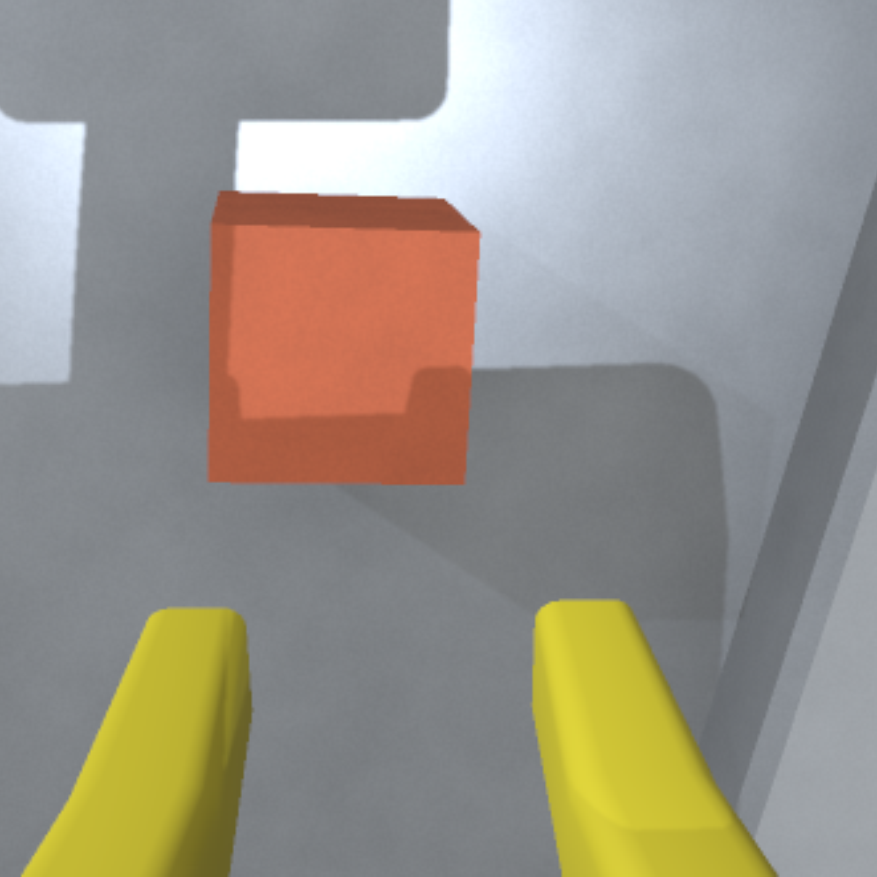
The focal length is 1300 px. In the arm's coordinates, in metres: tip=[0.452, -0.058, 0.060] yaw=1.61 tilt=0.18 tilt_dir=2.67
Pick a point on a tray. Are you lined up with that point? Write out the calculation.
Tray: pixel (43, 311)
Going straight down, the gripper lands at: (327, 348)
Gap right in the picture ≈ -0.050 m
Gap up in the picture ≈ -0.001 m
Picture right, in the arm's axes = (cos(yaw), sin(yaw)) = (cos(1.61), sin(1.61)) = (-0.039, 0.999)
Picture up, in the arm's axes = (-sin(yaw), cos(yaw)) = (-0.999, -0.039)
Move = gap right × picture right + gap up × picture up = -0.050 × (-0.039, 0.999) + (-0.001) × (-0.999, -0.039) = (0.003, -0.050) m
Goal = tip + move = (0.452, -0.058) + (0.003, -0.050) = (0.455, -0.108) m
Length of the move = √(0.003² + (-0.050)²) = 0.050 m
Lined up (within 0.02 m)? 0.050 ≥ 0.02, so no
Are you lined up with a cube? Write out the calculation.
Cube: pixel (340, 340)
Going straight down, the gripper lands at: (327, 348)
Gap right in the picture ≈ 0.002 m
Gap up in the picture ≈ 0.001 m
Picture right, in the arm's axes = (cos(yaw), sin(yaw)) = (cos(1.61), sin(1.61)) = (-0.039, 0.999)
Picture up, in the arm's axes = (-sin(yaw), cos(yaw)) = (-0.999, -0.039)
Move = gap right × picture right + gap up × picture up = 0.002 × (-0.039, 0.999) + 0.001 × (-0.999, -0.039) = (-0.001, 0.002) m
Goal = tip + move = (0.452, -0.058) + (-0.001, 0.002) = (0.451, -0.056) m
Length of the move = √((-0.001)² + 0.002²) = 0.002 m
Lined up (within 0.02 m)? 0.002 < 0.02, so yes
